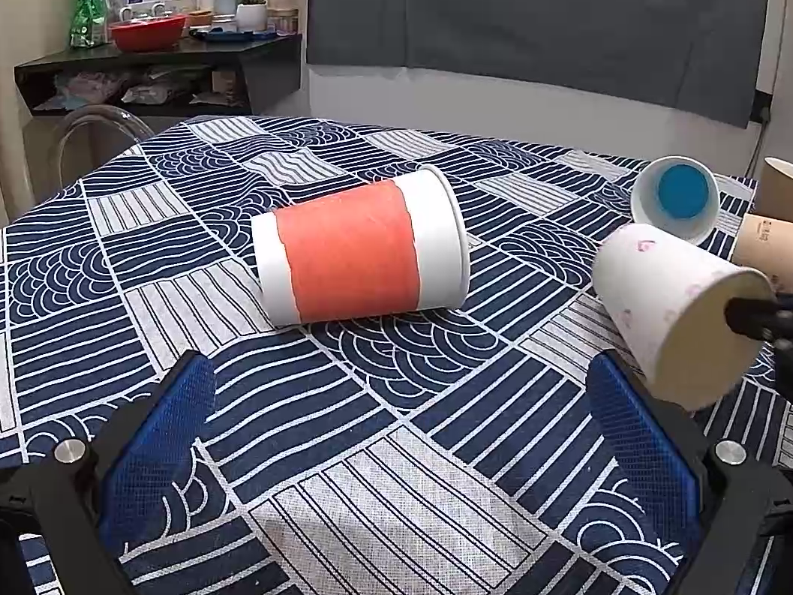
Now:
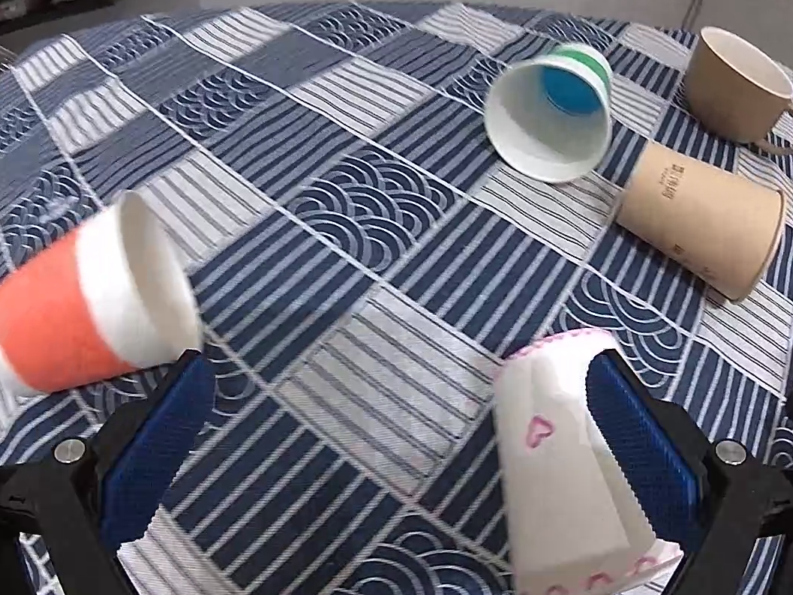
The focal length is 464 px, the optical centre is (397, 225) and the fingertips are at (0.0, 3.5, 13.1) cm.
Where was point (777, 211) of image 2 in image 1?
out of view
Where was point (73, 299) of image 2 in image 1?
[396, 225]
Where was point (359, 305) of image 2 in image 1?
[569, 302]
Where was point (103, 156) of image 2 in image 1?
[314, 194]
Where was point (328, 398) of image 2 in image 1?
[562, 352]
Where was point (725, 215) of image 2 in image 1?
out of view
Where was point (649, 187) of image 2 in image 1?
[750, 236]
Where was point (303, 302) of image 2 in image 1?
[525, 297]
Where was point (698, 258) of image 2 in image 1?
[789, 281]
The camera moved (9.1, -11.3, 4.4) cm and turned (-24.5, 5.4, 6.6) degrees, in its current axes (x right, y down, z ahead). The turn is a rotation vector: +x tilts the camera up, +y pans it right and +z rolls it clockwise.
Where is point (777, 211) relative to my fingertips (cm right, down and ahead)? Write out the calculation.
Same point in image 1: out of view, so can't triangulate
Depth by eye ≈ 17.6 cm
Right of the camera ≈ 19.2 cm
Down from the camera ≈ -0.7 cm
From the fingertips = (right, down, depth) − fingertips = (19.2, -0.7, 17.6) − (0.0, 3.5, 13.1) = (19.2, -4.2, 4.5) cm
Between the fingers? no
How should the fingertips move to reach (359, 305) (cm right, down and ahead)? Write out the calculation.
Same point in image 1: (569, 302)
Lens distortion: small
Corrected for the turn = (569, 302) rotated by (24.5, -5.4, -6.6) degrees = (521, 83)
Shift in y = 83 − 305 = -222 px
Pixels from centre = 83 − 225 = -142 px
Depth = (focal length × move down − pixels from centre × move ahead) / shift = (464 × (-11.3) − (-142) × 4.4) / (-222) = (-5243.2 − (-624.8)) / (-222) = -4618.4 / (-222) = 20.8 cm
Right of the camera = (x − centre x) × depth / focal length = (359 − 397) × 20.8 / 464 = -1.7 cm
Down from the camera = (y − centre y) × depth / focal length = (305 − 225) × 20.8 / 464 = 3.6 cm
From the fingertips = (right, down, depth) − fingertips = (-1.7, 3.6, 20.8) − (0.0, 3.5, 13.1) = (-1.7, 0.1, 7.7) cm
Between the fingers? no
